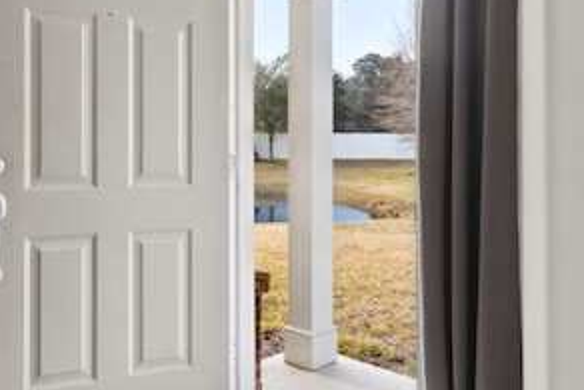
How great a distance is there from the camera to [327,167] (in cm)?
354

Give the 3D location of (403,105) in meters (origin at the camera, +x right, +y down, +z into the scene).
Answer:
(0.65, -0.54, 3.65)

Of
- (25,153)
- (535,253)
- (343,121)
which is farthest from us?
(343,121)

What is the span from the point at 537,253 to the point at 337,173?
2.35 metres

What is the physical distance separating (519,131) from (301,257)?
208 cm

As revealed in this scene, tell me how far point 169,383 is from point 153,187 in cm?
75

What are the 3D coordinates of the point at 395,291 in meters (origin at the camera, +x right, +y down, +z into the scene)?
(0.67, 0.61, 4.20)

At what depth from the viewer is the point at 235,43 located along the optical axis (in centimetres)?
261

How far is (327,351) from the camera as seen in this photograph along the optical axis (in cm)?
366

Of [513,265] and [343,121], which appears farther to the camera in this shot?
[343,121]

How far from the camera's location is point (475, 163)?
1772 millimetres

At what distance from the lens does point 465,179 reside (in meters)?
1.76

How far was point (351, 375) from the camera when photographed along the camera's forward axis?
3.52 metres

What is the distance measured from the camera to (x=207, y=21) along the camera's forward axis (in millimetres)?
2468

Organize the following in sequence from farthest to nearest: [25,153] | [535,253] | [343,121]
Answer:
[343,121]
[25,153]
[535,253]

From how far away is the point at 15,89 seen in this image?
220 centimetres

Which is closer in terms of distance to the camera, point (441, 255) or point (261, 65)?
point (441, 255)

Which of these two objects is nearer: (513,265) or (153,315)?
(513,265)

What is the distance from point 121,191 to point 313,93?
1.42 meters

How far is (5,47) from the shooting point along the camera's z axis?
2163 mm

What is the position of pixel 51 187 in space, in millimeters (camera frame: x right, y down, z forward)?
(-862, -36, 2279)

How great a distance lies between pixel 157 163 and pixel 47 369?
0.82m

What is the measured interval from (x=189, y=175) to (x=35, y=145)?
1.89ft
